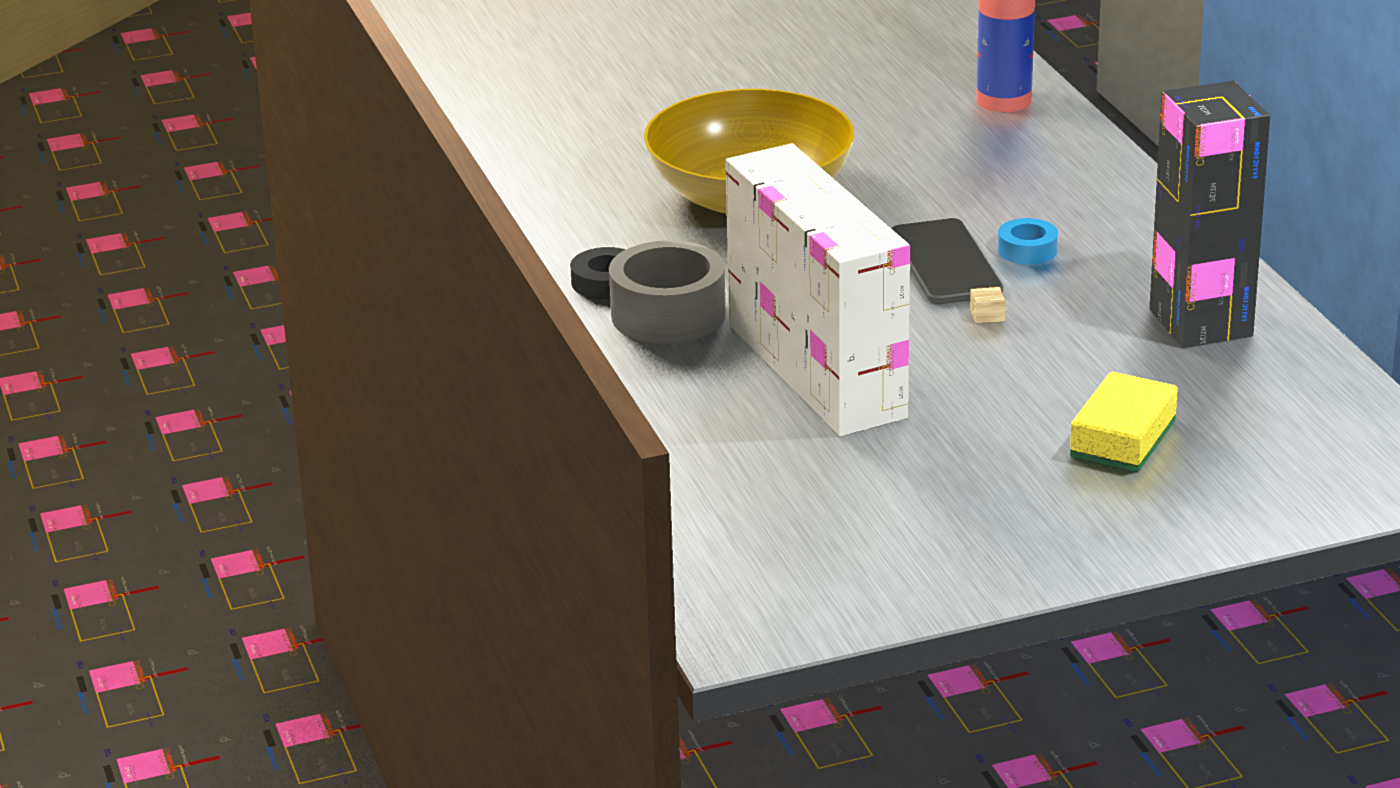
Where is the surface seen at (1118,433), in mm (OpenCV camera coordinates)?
(334, 32, 2474)

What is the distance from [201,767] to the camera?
3501 millimetres

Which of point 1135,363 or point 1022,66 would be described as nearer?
point 1135,363

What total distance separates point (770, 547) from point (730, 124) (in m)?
0.687

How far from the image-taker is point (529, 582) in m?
2.539

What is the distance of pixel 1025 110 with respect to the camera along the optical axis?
120.64 inches

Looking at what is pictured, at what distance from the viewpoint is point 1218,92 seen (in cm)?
259.8

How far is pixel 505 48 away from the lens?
3223 mm

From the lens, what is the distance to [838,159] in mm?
2845

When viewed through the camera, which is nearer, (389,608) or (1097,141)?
(1097,141)

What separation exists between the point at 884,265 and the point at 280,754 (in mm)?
1316

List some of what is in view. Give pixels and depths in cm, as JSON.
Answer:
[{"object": "box", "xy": [1208, 213], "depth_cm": 259.0}]

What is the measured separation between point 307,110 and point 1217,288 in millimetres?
985

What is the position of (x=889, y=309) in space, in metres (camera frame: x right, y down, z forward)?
(0.153, -0.068, 2.502)

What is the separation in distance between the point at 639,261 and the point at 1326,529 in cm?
66.8

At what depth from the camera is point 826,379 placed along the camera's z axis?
253.8 cm

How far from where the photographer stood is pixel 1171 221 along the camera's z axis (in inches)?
103.50
